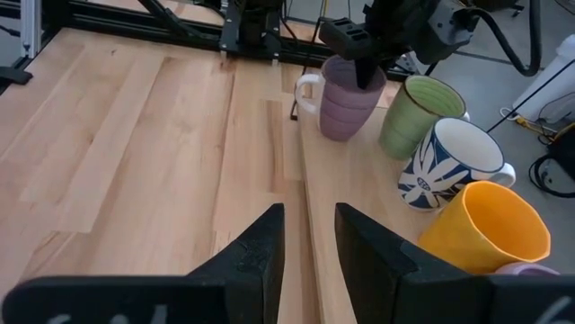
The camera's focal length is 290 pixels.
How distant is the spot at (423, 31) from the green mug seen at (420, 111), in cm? 9.9 centimeters
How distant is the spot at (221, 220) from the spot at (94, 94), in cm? 30.3 centimeters
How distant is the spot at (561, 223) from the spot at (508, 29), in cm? 263.5 centimeters
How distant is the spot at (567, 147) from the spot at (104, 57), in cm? 250.7 centimeters
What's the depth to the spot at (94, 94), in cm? 46.7 centimeters
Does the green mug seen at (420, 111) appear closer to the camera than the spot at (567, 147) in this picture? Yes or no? Yes
